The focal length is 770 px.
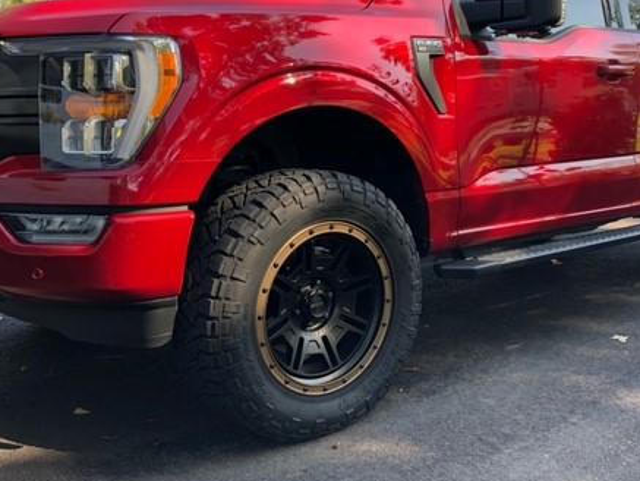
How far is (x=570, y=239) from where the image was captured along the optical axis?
3.66 m

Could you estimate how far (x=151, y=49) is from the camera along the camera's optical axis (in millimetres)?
2251

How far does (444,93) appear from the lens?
297 centimetres

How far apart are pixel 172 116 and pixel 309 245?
28.4 inches

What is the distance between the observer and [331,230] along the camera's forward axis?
2.68 meters

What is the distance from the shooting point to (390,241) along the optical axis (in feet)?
9.20

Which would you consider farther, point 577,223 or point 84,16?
point 577,223

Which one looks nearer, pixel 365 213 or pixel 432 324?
pixel 365 213

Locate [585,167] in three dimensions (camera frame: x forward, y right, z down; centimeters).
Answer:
(361, 127, -35)

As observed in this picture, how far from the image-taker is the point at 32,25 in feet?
7.64

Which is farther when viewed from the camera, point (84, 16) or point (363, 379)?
point (363, 379)

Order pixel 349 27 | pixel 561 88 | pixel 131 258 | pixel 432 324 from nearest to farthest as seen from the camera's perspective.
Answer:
pixel 131 258 < pixel 349 27 < pixel 561 88 < pixel 432 324

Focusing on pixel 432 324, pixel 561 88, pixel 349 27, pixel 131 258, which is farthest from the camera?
pixel 432 324

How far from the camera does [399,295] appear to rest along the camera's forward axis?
9.40 ft

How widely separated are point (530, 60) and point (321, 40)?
1.12 meters

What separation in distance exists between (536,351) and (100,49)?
7.98 ft

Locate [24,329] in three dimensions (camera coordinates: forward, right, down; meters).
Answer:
(4.10, -1.54, 0.46)

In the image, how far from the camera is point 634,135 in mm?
3827

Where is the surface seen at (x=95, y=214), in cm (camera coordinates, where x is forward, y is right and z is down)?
(225, -65, -8)

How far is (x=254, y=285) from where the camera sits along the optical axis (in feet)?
8.13

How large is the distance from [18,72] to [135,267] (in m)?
0.70

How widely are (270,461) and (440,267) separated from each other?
3.38 feet

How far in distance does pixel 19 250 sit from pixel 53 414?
3.09 ft
